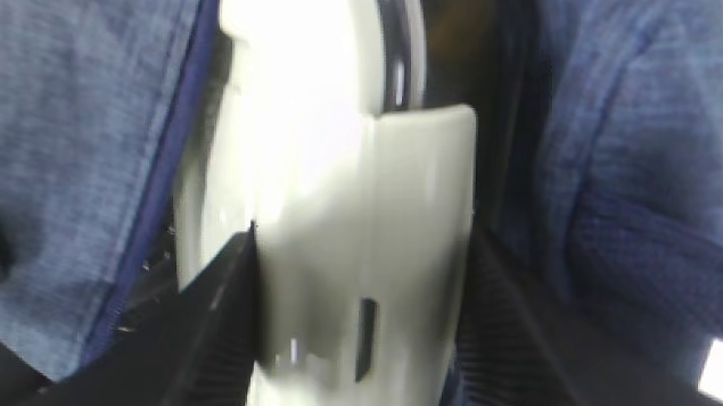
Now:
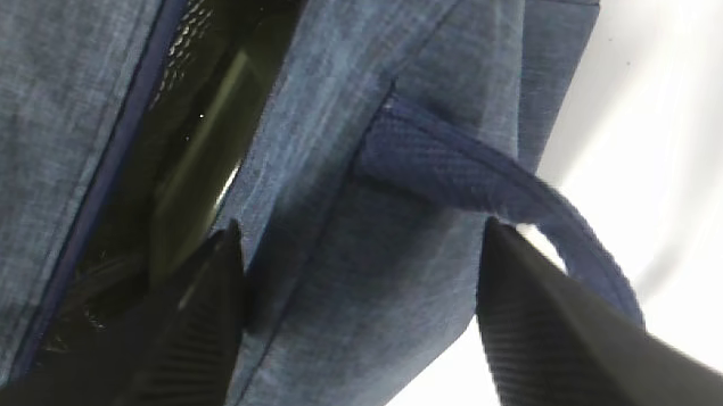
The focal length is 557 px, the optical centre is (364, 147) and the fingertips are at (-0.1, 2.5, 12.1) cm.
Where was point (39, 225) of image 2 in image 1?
[109, 188]
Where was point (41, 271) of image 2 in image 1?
[115, 243]
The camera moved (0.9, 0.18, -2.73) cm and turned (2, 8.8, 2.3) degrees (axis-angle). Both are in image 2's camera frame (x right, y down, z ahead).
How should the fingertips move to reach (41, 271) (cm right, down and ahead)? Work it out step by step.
Match in image 1: (115, 243)
Lens distortion: small
Corrected for the turn = (115, 243) rotated by (-2, -8.8, -2.3) degrees = (7, 285)
Shift in x = 7 − 41 = -34 px
Pixels from centre = 7 − 364 = -357 px
Depth = (focal length × move right − pixels from centre × move ahead) ÷ shift = (557 × 0.9 − (-357) × (-2.73)) ÷ (-34) = (501.3 − 974.61) ÷ (-34) = -473.31 ÷ (-34) = 13.9 cm
Right of the camera = (x − centre x) × depth ÷ focal length = (41 − 364) × 13.9 ÷ 557 = -8.1 cm
Down from the camera = (y − centre y) × depth ÷ focal length = (271 − 147) × 13.9 ÷ 557 = 3.1 cm
Offset = (right, down, depth) − fingertips = (-8.1, 3.1, 13.9) − (-0.1, 2.5, 12.1) = (-8.0, 0.6, 1.8) cm
Would the fingertips close on that exact spot? no
